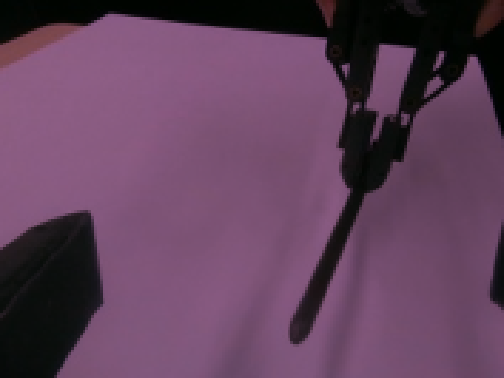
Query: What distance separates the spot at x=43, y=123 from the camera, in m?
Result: about 0.346 m
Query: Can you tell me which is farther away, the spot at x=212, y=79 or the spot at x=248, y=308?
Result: the spot at x=212, y=79
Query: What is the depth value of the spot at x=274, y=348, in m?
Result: about 0.191 m
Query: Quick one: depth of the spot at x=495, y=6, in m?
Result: about 0.169 m
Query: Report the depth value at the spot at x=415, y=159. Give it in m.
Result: about 0.320 m
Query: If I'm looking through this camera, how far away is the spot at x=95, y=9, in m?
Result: about 1.300 m
